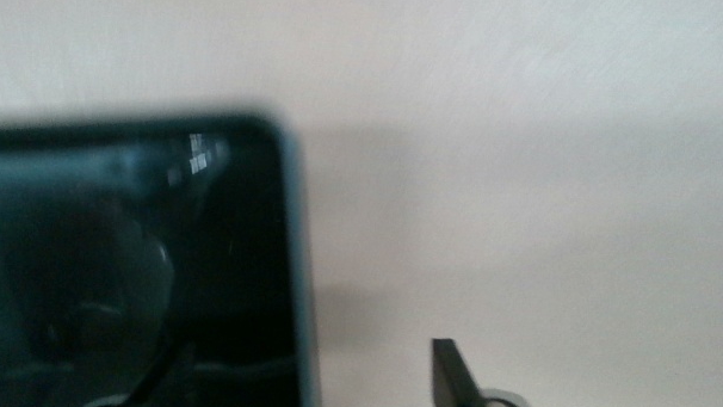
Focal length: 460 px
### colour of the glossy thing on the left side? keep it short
black, or very dark

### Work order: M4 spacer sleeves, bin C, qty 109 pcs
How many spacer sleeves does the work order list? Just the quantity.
109 pcs

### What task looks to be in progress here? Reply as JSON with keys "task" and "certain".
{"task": "unclear, no object is being grasped in view", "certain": false}

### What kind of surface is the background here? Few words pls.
plain, pale, light beige-grey surface

### How far does the TCP still need to travel forward to reach the level of the spot at column 245, row 291? In cm, please.
7.4

### For alignment with the spot at column 245, row 291, what lateral step should the arm take? In cm, please.
left: 3.9

